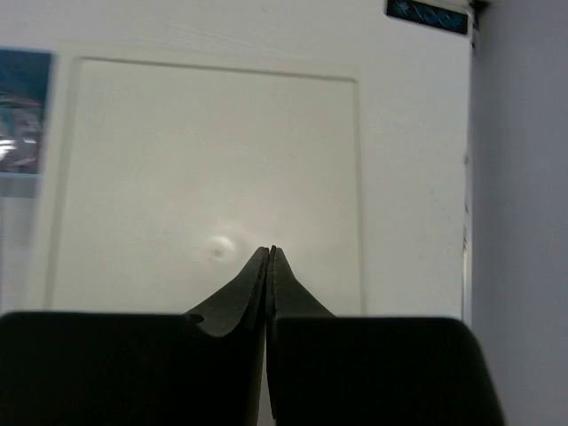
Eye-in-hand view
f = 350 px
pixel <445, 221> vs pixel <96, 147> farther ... pixel <445, 221>
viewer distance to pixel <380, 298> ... 13.8 inches
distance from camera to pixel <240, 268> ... 7.0 inches
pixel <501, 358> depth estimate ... 14.1 inches
